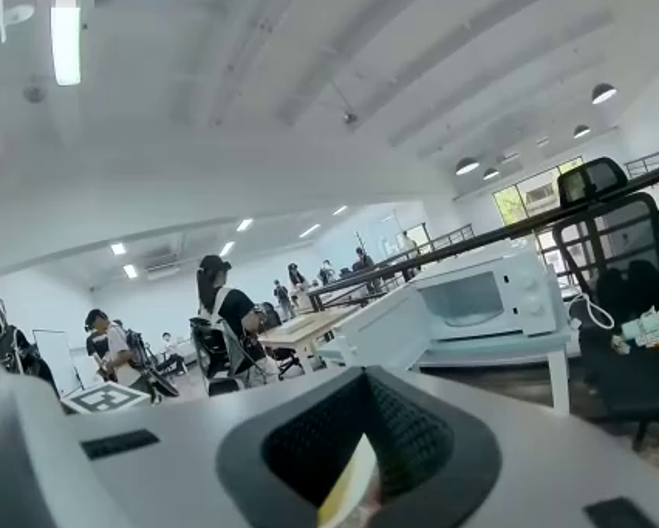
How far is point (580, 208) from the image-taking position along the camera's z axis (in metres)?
0.67

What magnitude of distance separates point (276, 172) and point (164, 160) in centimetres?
144.6

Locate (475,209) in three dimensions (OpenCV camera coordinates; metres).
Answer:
(3.943, -1.472, 5.474)

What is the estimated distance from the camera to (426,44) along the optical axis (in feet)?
7.61

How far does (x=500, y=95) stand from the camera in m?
3.29

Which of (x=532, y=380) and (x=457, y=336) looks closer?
(x=457, y=336)

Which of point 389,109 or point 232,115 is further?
point 389,109

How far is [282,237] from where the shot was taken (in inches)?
225.14

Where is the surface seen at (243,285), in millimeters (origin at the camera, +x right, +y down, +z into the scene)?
(-2013, 510, 5438)

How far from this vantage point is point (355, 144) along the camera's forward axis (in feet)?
14.15

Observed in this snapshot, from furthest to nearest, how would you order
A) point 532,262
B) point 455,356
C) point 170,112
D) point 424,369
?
point 170,112, point 424,369, point 455,356, point 532,262

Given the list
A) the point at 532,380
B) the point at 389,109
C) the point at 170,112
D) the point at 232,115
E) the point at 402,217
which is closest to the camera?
the point at 532,380

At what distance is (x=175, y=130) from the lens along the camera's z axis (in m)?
2.46

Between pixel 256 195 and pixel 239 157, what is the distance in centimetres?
59.6

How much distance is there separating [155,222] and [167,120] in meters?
1.34

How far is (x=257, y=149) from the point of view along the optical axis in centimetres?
310.7

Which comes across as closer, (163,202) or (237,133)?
(163,202)

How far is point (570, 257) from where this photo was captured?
708 millimetres

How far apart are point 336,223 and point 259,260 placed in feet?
6.91

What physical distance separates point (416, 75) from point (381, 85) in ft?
1.95

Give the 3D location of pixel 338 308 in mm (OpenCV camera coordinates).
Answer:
(94, 529, 2740)

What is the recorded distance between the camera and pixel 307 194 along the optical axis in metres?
3.45

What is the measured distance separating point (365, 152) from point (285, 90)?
2210mm
